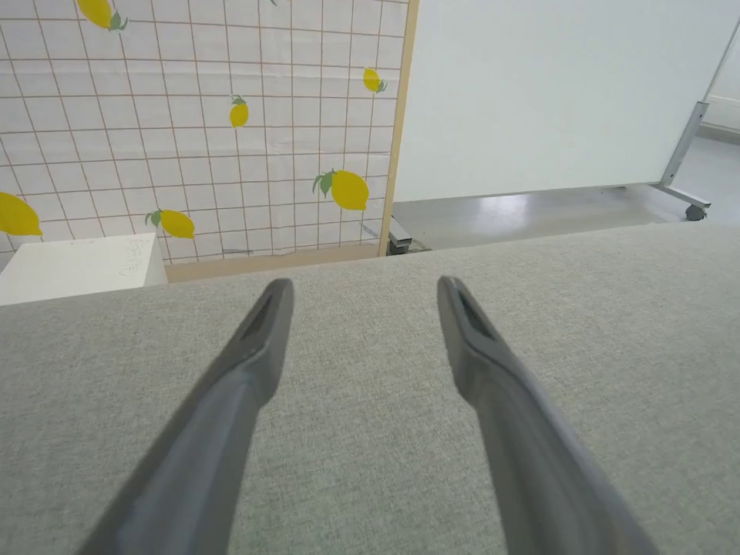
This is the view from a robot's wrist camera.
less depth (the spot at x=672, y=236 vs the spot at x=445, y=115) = spot at x=672, y=236
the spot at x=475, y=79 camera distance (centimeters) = 92
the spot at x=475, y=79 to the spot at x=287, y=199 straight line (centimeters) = 57
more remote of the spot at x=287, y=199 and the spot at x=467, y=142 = spot at x=467, y=142
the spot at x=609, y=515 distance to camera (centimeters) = 6
